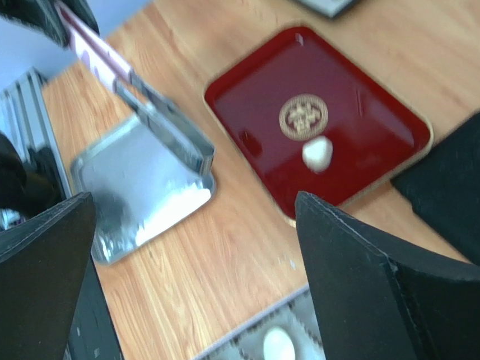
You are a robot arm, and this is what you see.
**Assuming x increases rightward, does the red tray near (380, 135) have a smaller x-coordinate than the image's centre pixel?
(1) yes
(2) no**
(2) no

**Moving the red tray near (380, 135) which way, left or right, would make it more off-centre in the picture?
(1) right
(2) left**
(1) right

